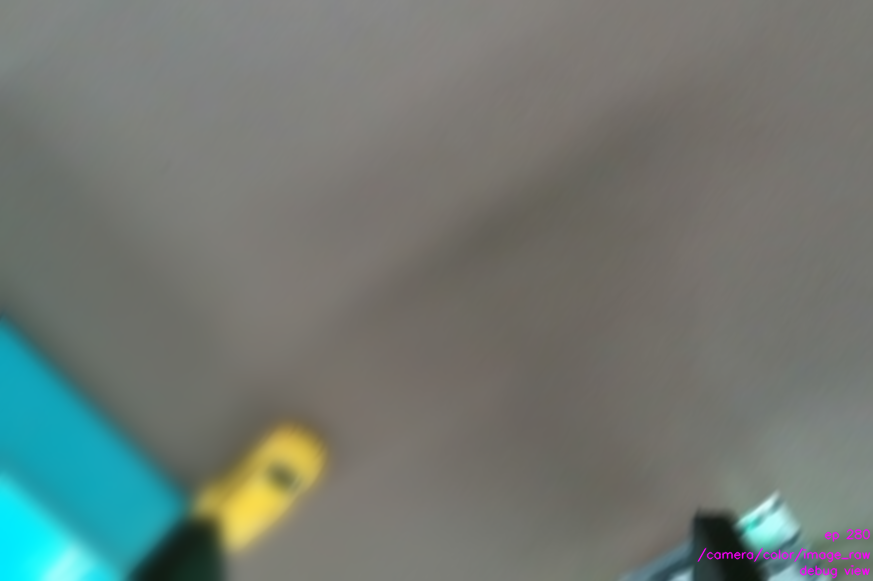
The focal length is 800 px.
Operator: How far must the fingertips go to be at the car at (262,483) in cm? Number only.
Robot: 40.4
